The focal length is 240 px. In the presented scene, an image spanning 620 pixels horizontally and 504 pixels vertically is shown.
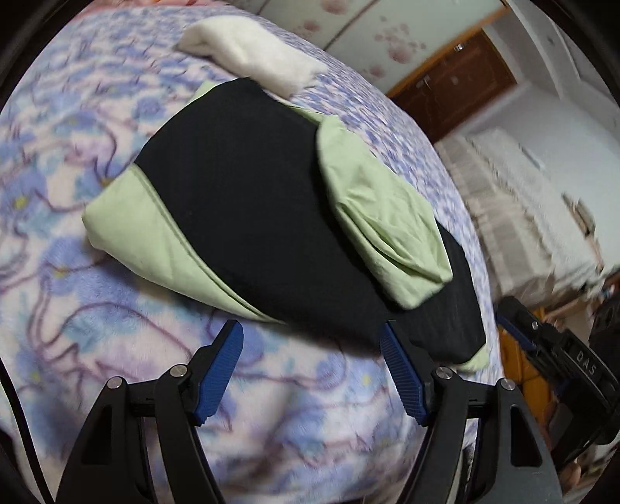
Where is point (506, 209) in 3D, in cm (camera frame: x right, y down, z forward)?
(118.6, -32.3, 104.5)

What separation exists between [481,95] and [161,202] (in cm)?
343.8

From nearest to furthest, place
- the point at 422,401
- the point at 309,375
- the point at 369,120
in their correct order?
the point at 422,401, the point at 309,375, the point at 369,120

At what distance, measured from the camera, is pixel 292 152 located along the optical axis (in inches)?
9.25

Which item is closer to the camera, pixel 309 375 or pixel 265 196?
pixel 309 375

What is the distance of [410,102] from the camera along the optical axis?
2171 millimetres

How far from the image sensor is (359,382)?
18.8 cm

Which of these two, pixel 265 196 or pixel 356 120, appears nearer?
pixel 265 196

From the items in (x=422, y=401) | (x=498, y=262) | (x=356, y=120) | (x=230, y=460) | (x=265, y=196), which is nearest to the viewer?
(x=422, y=401)

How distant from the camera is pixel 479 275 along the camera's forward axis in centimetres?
58.3

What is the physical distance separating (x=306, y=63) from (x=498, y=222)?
1325 millimetres

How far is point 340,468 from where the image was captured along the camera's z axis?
5.72 inches

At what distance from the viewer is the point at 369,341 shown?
0.199 m

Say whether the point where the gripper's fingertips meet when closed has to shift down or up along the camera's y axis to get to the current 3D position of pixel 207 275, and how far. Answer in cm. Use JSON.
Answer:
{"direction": "up", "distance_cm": 2.8}

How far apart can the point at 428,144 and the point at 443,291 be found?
43.82 inches

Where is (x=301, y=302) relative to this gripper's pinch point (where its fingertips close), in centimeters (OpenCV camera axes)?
(-0.5, -0.6, 4.1)

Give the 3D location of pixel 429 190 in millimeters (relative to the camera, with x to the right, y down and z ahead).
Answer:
(337, -204, 586)

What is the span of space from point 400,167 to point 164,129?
51.2 cm

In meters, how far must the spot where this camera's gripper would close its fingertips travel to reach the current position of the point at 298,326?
0.051

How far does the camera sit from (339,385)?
0.176 m

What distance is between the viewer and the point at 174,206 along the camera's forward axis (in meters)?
0.131

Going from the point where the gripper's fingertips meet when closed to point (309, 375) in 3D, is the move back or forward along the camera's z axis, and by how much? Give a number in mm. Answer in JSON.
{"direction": "forward", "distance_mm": 35}

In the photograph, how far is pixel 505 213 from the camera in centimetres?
103.9

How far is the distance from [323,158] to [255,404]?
236mm

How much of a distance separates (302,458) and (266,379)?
0.070 meters

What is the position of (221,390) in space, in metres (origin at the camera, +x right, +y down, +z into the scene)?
(-0.035, 0.051, 0.082)

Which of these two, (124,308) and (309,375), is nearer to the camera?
(124,308)
